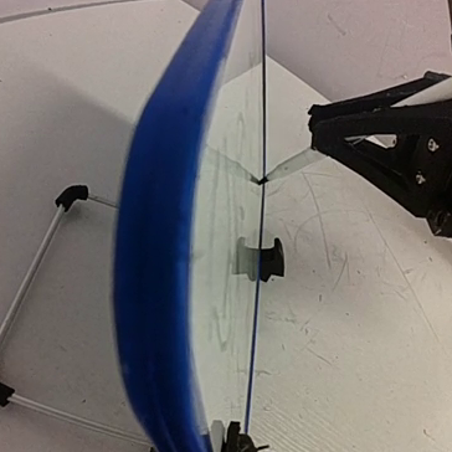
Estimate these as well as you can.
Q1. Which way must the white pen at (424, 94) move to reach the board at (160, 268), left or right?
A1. left

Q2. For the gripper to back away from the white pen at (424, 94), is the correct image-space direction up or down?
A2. down

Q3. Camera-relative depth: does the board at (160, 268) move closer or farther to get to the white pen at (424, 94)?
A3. farther

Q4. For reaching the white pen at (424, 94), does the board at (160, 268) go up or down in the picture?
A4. up

